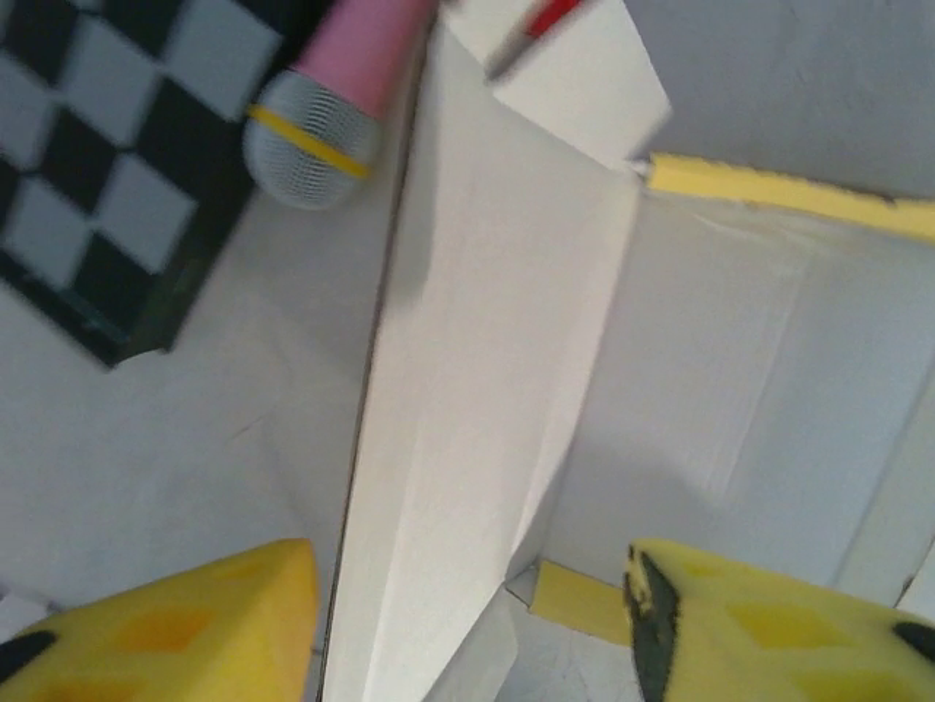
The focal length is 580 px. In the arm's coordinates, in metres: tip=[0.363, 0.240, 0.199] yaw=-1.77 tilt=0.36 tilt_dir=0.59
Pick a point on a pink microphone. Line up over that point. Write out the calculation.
Pink microphone: at (329, 103)
Spot straight below the gripper: (566, 361)
Error right in the image: about -0.091 m
Error up in the image: about 0.104 m
Image right, in the arm's axes = (cos(yaw), sin(yaw)) = (cos(-1.77), sin(-1.77)) = (-0.198, -0.980)
Image up, in the arm's axes = (-sin(yaw), cos(yaw)) = (0.980, -0.198)
Move = error right * image right + error up * image up = -0.091 * (-0.198, -0.980) + 0.104 * (0.980, -0.198) = (0.120, 0.069) m
Goal = tip + move = (0.363, 0.240) + (0.120, 0.069) = (0.483, 0.309) m
Length of the move = sqrt(0.120^2 + 0.069^2) = 0.138 m
Already lined up (within 0.02 m)? 0.138 >= 0.02, so no
